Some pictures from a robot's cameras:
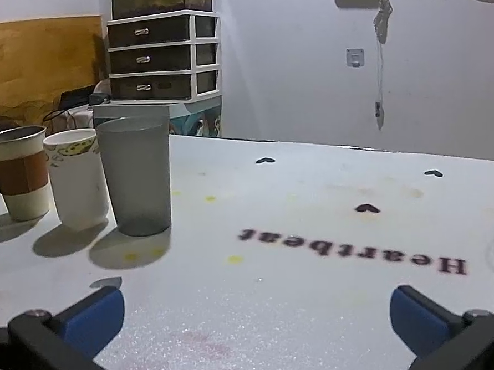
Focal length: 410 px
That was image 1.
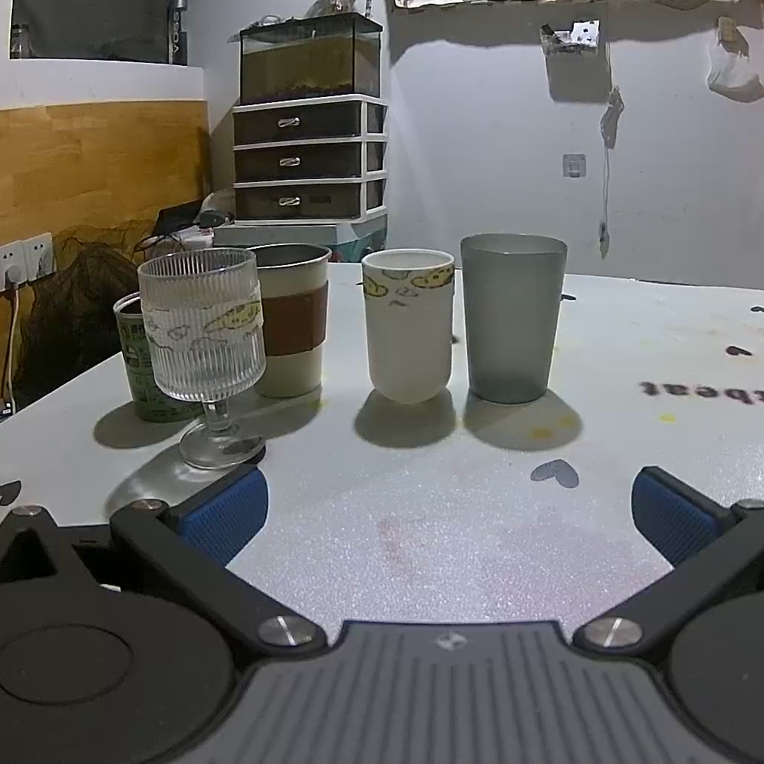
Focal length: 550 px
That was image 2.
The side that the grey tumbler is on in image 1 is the left.
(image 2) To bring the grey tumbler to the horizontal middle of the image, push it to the left.
